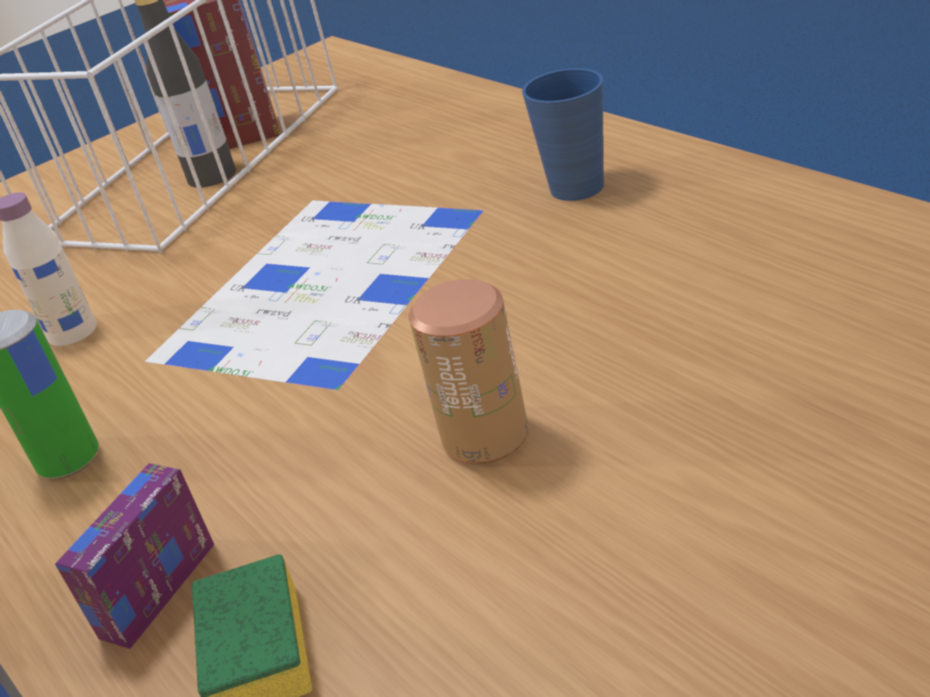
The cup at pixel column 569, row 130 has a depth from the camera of 102.9cm.
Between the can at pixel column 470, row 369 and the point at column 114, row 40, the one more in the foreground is the can at pixel column 470, row 369.
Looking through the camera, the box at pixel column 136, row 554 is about 70.0cm away.
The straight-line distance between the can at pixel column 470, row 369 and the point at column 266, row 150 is 68.1cm.
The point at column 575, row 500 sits 73.9cm from the camera.
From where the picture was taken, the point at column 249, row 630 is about 65.6cm away.
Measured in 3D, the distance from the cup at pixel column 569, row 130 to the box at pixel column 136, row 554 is 56.6cm.
